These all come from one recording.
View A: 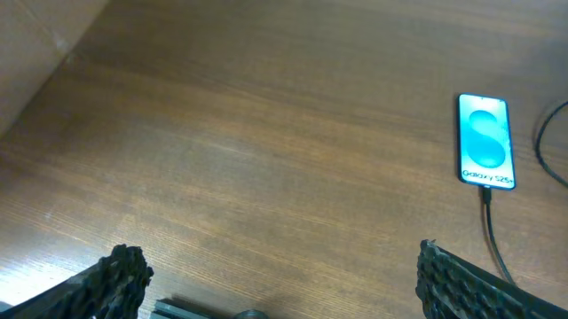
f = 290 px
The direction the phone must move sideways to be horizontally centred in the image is left.
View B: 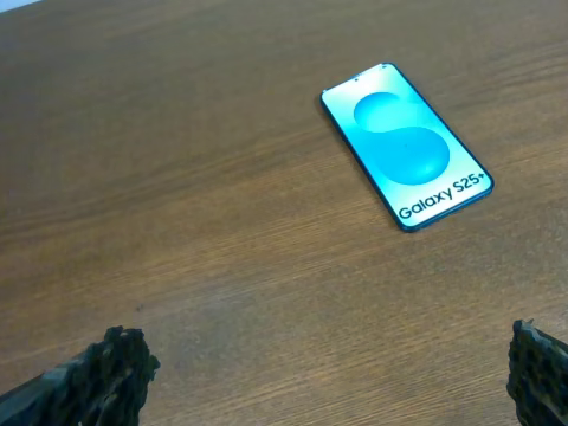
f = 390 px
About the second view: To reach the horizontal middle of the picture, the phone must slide left.
